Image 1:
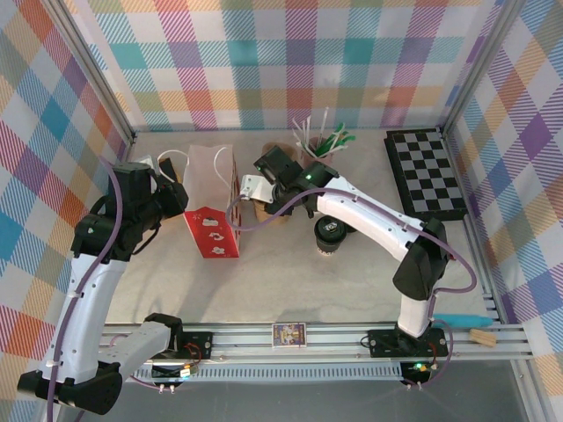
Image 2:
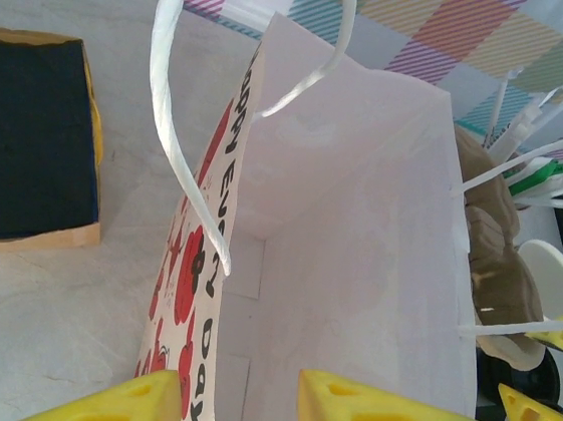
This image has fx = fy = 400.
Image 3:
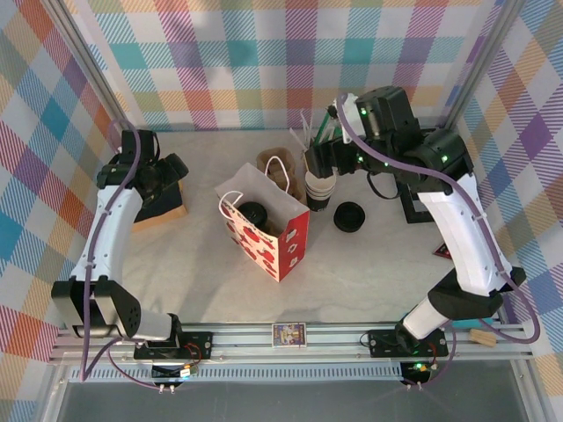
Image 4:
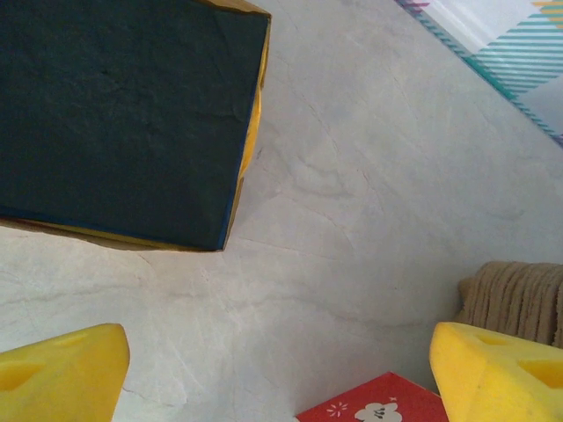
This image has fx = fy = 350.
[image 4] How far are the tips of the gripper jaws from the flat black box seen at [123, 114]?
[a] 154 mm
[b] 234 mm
b
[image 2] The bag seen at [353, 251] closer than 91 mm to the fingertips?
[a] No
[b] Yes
a
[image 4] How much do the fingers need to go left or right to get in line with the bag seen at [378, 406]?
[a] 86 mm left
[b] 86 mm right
b
